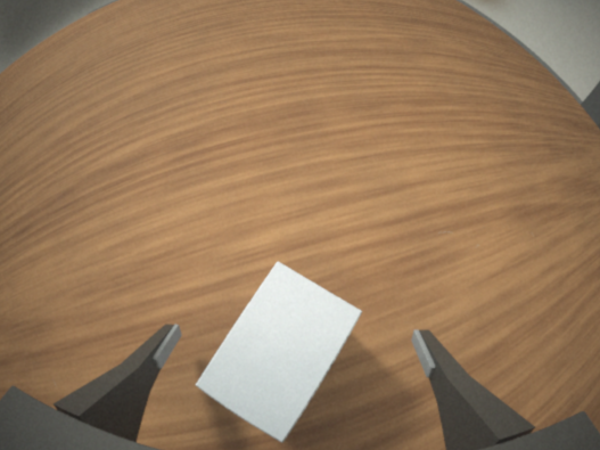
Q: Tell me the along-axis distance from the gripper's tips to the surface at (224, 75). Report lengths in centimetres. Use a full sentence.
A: Looking down the gripper's axis, the fingertips are behind the surface at (224, 75) by 15.7 cm.
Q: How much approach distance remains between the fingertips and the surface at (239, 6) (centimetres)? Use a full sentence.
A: In the gripper's forward direction, the gap from the tips to the surface at (239, 6) measures 31.0 cm.
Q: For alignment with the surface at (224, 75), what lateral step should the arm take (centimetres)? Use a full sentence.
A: The left/right gap between the gripper fingers and the surface at (224, 75) measures 7.3 cm left.
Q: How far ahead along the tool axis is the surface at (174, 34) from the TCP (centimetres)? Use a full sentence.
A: Depth-wise, along the approach, the surface at (174, 34) lies in front of the fingers by 24.2 cm.
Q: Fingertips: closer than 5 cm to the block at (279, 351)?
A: Yep.
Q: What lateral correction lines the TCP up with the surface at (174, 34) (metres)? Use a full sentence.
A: The lateral move that lines the hand up with the surface at (174, 34) is 0.173 m left.
